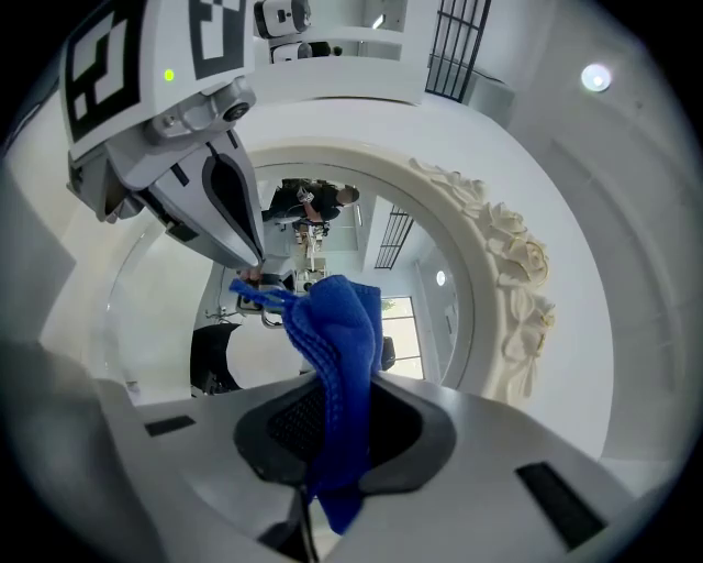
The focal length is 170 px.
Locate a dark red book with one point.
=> I can't find the dark red book in this picture.
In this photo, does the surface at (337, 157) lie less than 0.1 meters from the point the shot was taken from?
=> no
